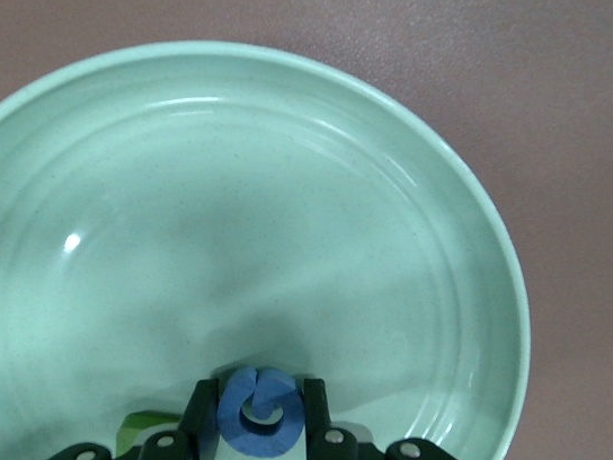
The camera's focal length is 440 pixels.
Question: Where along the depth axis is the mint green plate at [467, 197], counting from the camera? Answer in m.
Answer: 0.127 m.

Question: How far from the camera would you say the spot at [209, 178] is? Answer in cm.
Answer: The camera is 14.1 cm from the spot at [209, 178].

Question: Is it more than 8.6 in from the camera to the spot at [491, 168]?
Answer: No.

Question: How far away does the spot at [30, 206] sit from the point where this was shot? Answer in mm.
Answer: It's about 137 mm away.

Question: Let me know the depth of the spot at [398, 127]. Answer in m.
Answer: 0.123 m or so.

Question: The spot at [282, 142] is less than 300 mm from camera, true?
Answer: Yes.

